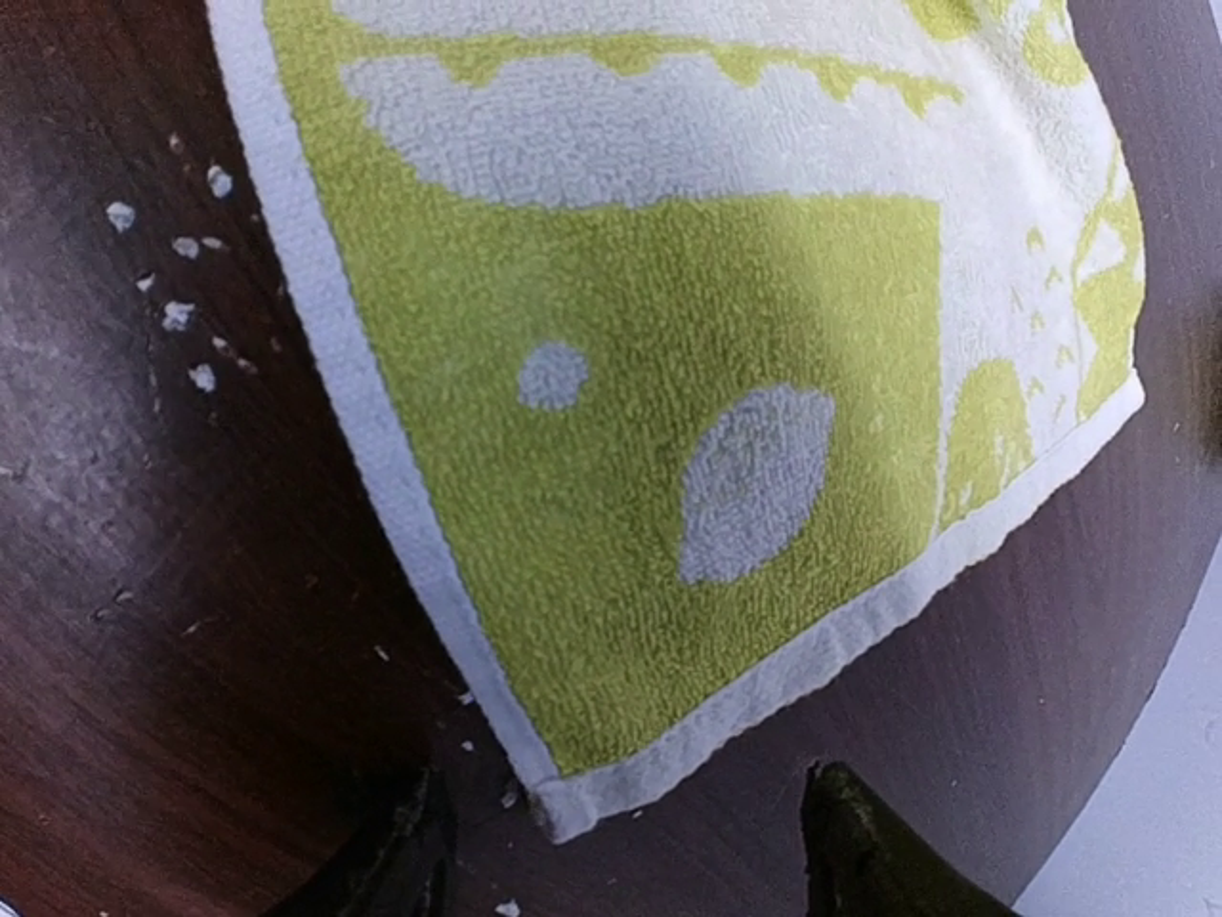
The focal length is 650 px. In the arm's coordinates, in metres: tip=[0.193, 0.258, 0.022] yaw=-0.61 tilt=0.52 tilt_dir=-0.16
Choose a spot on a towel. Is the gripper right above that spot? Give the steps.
Towel: at (718, 314)
Going straight down, the gripper lands at: (598, 761)
Offset right in the picture: about 0.022 m
Offset up in the picture: about 0.073 m
Picture right, in the arm's axes = (cos(yaw), sin(yaw)) = (cos(-0.61), sin(-0.61)) = (0.820, -0.573)
Picture up, in the arm's axes = (-sin(yaw), cos(yaw)) = (0.573, 0.820)
Move = offset right * picture right + offset up * picture up = 0.022 * (0.820, -0.573) + 0.073 * (0.573, 0.820) = (0.060, 0.047) m
Goal = tip + move = (0.193, 0.258) + (0.060, 0.047) = (0.253, 0.305) m
Distance to move = sqrt(0.060^2 + 0.047^2) = 0.076 m
Lined up (within 0.02 m)? 0.076 >= 0.02, so no
